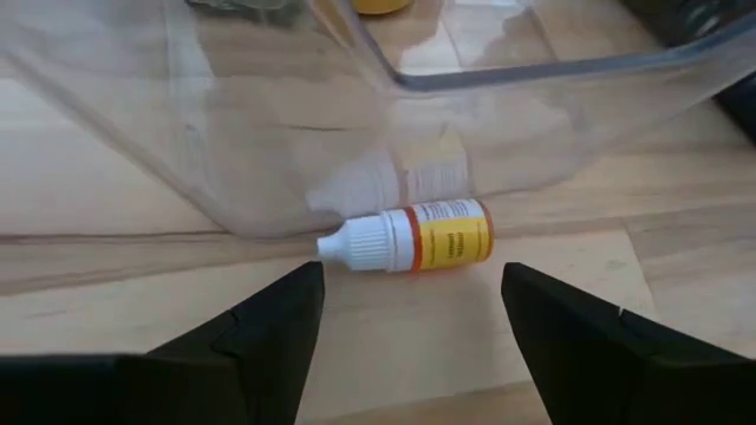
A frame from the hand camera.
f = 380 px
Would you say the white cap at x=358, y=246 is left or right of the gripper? Left.
